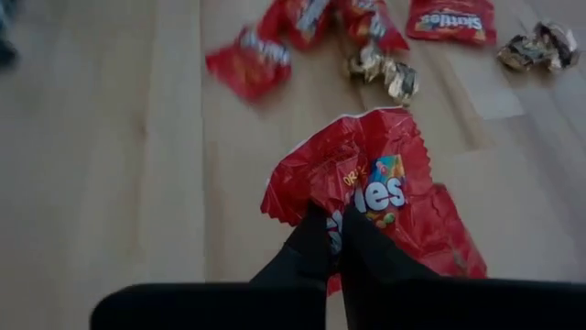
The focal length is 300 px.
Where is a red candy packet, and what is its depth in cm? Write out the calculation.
Position in the image: (444, 19)
Opposite edges: (407, 22), (493, 22)
Size in the image = 493 - 407 = 86 px
Real size: about 8.3 cm
Distance = focal length * real size / size in the image = 300 * 8.3 / 86 = 29.0 cm
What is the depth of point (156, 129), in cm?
24.7
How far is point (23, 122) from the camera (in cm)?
25.1
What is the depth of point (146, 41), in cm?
29.2
